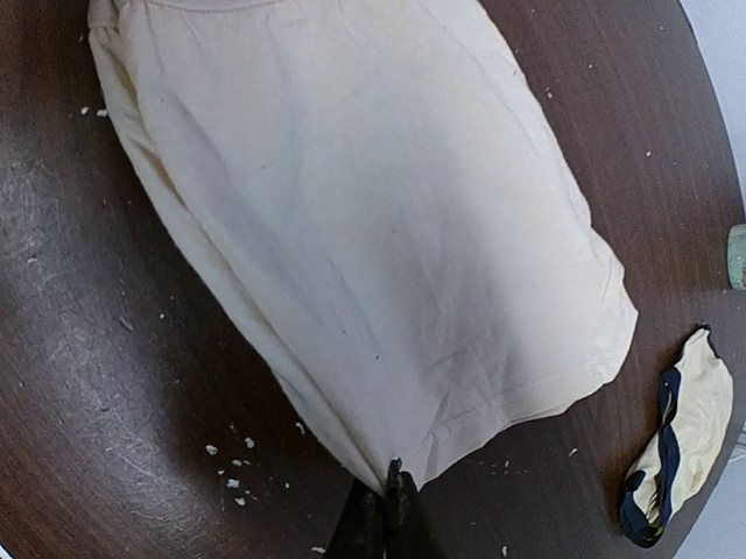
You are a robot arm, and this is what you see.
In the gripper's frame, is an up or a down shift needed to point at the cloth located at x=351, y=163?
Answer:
up
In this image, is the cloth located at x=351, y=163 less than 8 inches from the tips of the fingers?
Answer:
yes
